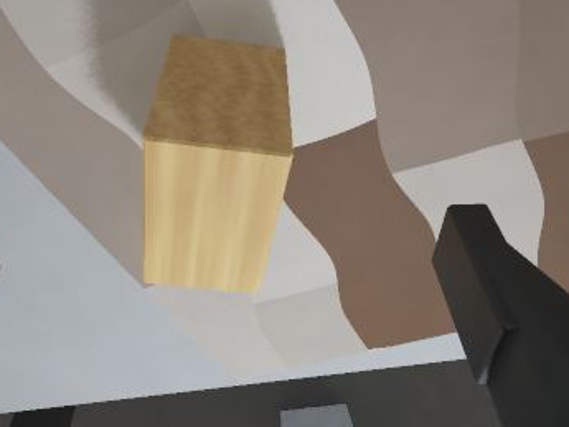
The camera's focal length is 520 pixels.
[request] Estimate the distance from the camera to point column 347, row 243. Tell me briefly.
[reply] Around 304 millimetres.
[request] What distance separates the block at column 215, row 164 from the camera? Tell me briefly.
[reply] Around 165 millimetres.
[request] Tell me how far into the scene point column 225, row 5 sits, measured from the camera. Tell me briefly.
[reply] 202 millimetres or so.
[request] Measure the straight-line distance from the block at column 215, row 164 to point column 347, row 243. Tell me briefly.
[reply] Somewhere around 155 millimetres.
